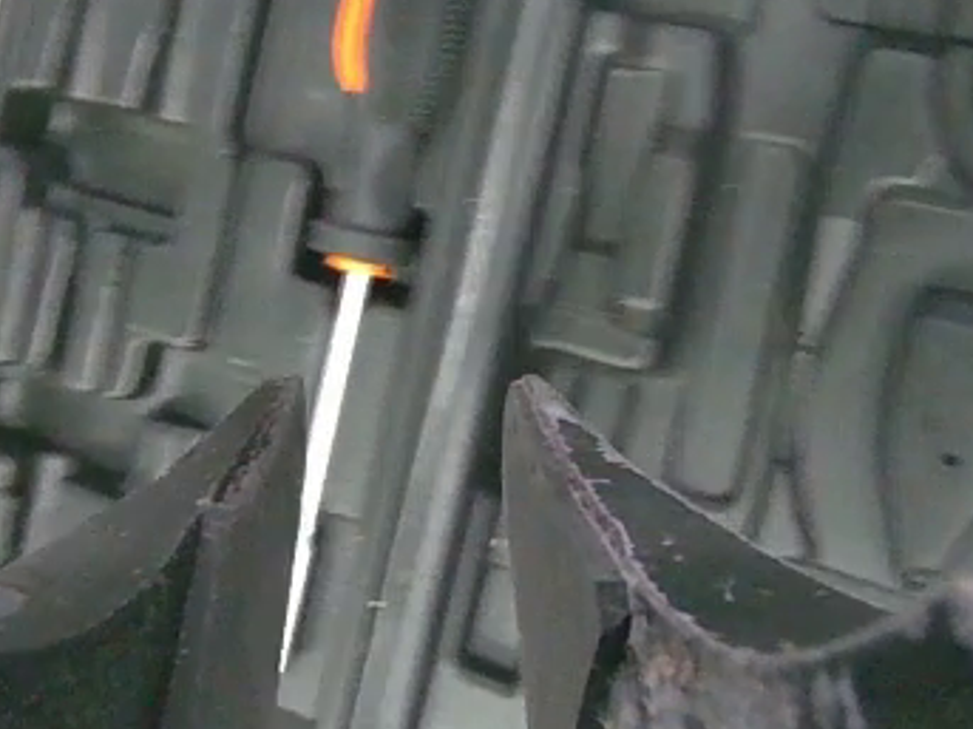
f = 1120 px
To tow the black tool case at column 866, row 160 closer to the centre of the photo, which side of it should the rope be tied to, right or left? left
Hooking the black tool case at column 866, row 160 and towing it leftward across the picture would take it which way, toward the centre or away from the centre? toward the centre
